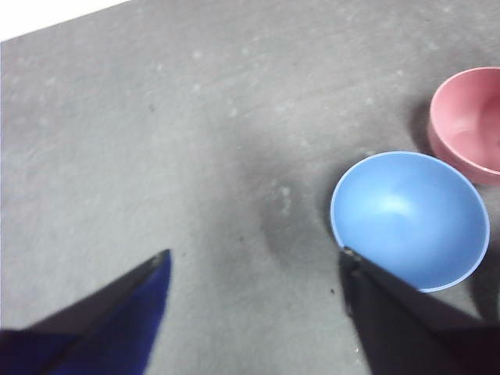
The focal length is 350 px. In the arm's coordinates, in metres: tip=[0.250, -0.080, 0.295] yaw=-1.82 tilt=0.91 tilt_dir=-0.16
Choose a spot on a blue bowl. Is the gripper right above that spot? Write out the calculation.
Blue bowl: at (411, 219)
Spot straight below the gripper: (289, 353)
Gap right in the picture ≈ 0.151 m
Gap up in the picture ≈ 0.137 m
Picture right, in the arm's axes = (cos(yaw), sin(yaw)) = (cos(-1.82), sin(-1.82)) = (-0.247, -0.969)
Picture up, in the arm's axes = (-sin(yaw), cos(yaw)) = (0.969, -0.247)
Move = gap right × picture right + gap up × picture up = 0.151 × (-0.247, -0.969) + 0.137 × (0.969, -0.247) = (0.095, -0.180) m
New position = tip + move = (0.250, -0.080) + (0.095, -0.180) = (0.345, -0.260) m
Distance to move = √(0.095² + (-0.180)²) = 0.204 m
Lined up (within 0.02 m)? 0.204 ≥ 0.02, so no
